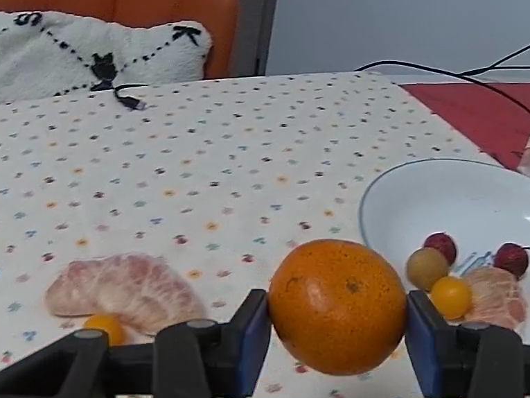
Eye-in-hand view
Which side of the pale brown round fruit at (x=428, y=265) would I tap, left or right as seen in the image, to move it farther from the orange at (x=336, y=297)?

left

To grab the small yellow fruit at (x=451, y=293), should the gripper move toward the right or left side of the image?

right

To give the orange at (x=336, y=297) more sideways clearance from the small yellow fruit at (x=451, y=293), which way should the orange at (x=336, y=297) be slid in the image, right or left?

left

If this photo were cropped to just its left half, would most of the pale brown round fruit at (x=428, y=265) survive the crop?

no

